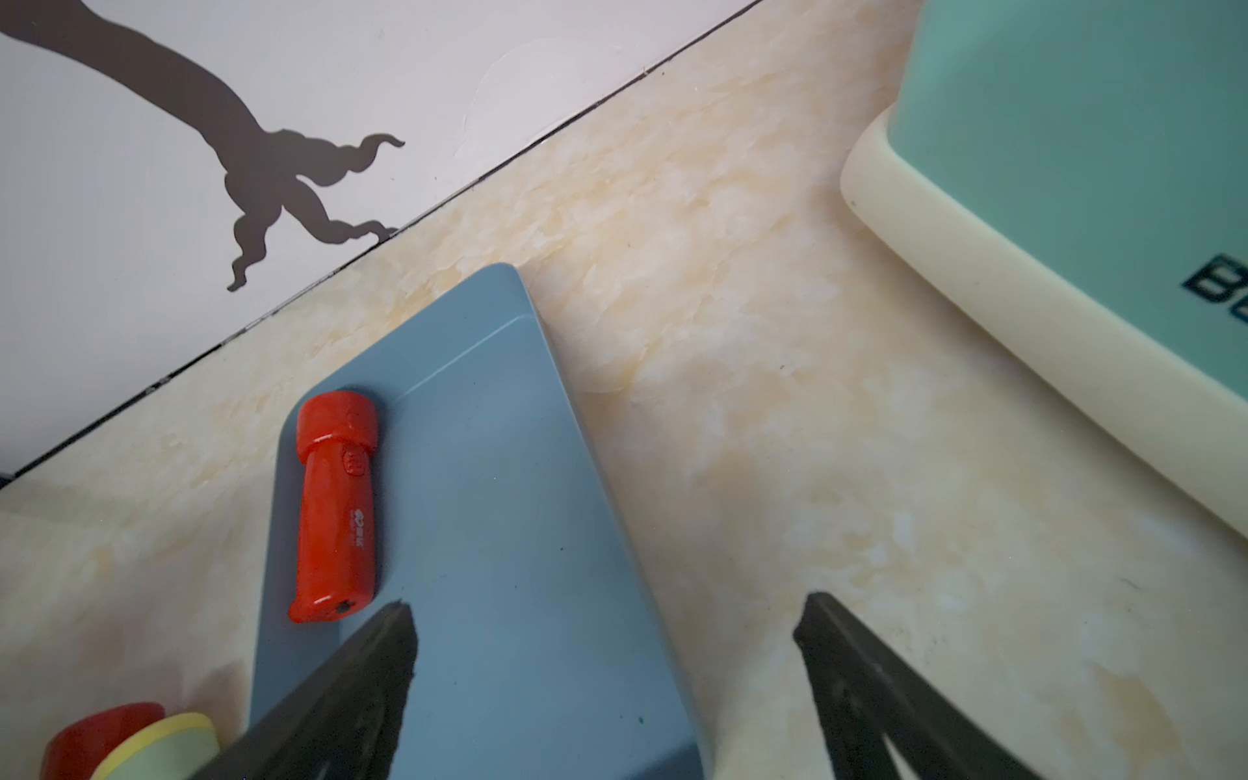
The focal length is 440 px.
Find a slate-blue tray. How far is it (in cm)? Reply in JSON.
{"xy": [548, 686], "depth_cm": 18.9}
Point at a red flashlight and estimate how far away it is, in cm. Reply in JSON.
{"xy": [335, 431], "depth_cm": 27.0}
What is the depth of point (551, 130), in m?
0.44
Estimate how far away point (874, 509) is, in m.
0.17
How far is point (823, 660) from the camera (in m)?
0.09
